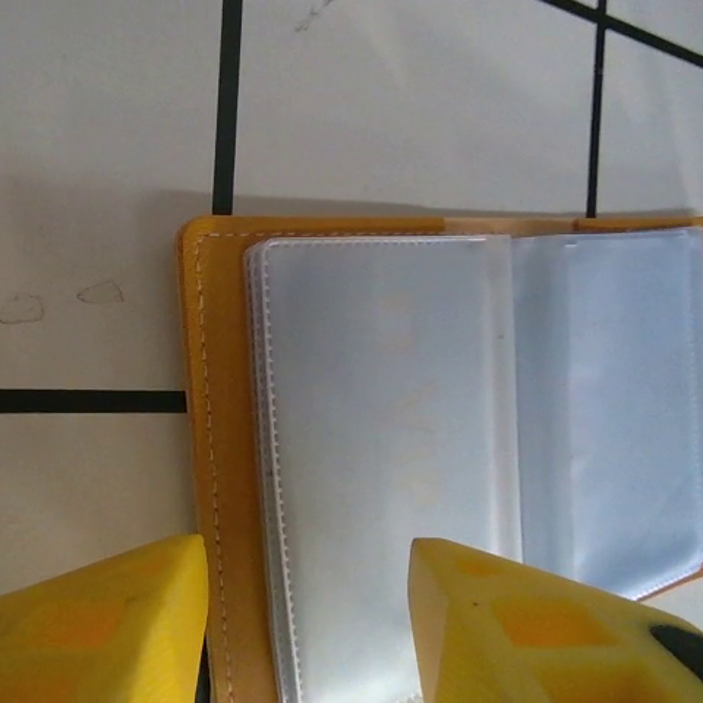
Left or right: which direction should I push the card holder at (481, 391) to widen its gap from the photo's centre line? Right.
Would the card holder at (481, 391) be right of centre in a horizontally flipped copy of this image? No.
